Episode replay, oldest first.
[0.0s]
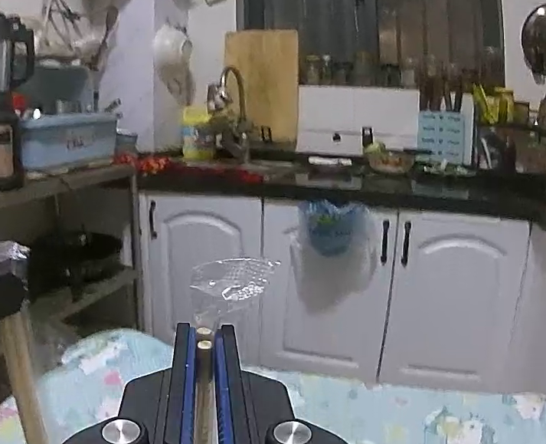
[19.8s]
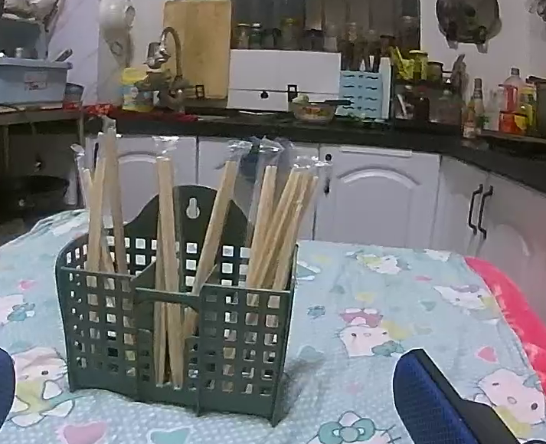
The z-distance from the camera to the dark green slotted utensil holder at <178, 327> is 33 cm.
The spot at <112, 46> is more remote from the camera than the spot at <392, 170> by 40 cm.
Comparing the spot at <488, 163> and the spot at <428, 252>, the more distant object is the spot at <488, 163>.
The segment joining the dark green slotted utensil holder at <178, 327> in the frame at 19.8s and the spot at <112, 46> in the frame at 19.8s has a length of 190 cm.
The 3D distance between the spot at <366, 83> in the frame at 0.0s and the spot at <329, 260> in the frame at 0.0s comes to 83 cm.
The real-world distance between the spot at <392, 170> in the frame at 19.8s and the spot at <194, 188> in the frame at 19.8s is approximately 123 cm.
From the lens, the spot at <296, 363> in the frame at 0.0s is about 153 cm away.
